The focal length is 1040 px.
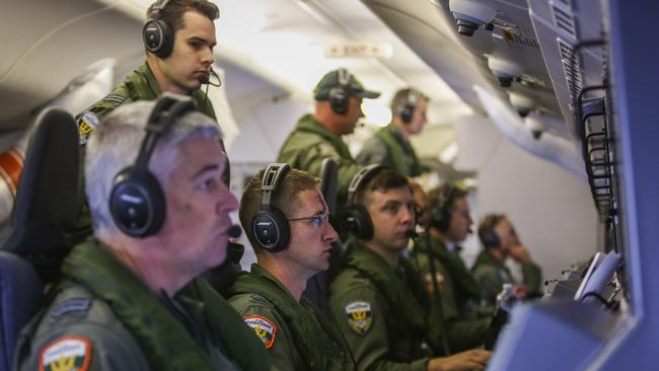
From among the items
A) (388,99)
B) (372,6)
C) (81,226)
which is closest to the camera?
(81,226)

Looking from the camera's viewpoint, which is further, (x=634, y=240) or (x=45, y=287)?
(x=45, y=287)

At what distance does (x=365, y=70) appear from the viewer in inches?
424

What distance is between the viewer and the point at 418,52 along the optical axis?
5992mm

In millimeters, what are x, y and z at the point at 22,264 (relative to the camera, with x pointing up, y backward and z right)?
(-139, -1844, -543)

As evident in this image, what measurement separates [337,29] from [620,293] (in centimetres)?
626

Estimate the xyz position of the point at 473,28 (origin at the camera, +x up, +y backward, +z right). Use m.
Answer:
(0.48, -3.20, 0.44)

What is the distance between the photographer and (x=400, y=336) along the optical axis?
4.00 m

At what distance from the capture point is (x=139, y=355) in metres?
1.73

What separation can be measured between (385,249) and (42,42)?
2.15 metres

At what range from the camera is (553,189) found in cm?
867

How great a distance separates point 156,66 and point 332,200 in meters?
0.77

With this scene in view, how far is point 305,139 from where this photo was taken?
4.96 metres

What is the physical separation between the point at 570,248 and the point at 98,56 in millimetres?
4375

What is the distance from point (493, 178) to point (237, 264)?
20.1 feet

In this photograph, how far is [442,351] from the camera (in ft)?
15.0

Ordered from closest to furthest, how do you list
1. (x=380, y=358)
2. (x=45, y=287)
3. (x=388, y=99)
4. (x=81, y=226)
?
1. (x=45, y=287)
2. (x=81, y=226)
3. (x=380, y=358)
4. (x=388, y=99)

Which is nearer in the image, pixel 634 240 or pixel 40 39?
pixel 634 240

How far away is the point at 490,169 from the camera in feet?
29.6

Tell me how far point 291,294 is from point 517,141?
4.52 m

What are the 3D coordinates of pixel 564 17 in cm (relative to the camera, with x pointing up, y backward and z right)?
(32, -199, 45)

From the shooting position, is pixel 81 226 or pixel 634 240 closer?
pixel 634 240

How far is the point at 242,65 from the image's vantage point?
8422 millimetres
